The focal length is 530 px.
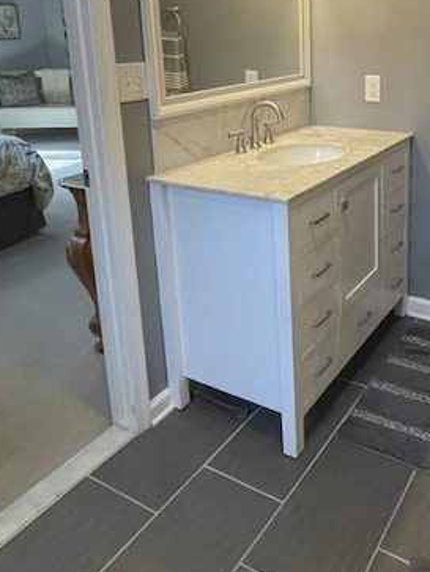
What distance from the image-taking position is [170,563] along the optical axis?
168 centimetres

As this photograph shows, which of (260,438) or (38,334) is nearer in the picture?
(260,438)

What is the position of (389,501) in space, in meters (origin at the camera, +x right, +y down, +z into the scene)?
(0.54, 0.61, 1.72)

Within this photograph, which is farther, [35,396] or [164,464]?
[35,396]

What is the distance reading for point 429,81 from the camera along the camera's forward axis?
200 cm

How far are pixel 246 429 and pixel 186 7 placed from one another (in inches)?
59.7

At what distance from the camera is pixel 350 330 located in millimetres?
2041

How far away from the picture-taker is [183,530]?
5.78ft

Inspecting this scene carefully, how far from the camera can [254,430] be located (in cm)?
205

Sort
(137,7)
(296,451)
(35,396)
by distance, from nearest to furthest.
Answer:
(137,7) → (296,451) → (35,396)

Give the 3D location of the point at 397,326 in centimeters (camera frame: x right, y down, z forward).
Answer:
(86, 18, 247)

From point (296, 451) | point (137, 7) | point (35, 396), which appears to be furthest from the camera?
point (35, 396)

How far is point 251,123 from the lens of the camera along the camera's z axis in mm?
2143

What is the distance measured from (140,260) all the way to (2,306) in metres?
1.45

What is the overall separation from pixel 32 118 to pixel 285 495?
603cm

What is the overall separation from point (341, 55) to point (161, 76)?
3.18 ft

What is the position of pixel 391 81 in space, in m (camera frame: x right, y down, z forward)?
(0.78, -0.90, 2.11)

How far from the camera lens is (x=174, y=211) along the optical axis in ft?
6.17

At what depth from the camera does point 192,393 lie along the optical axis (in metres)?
2.27

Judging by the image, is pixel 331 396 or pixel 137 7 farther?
pixel 331 396

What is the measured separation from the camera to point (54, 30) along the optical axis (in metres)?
7.02

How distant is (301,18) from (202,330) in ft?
4.72

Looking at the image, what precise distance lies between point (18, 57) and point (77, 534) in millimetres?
6623
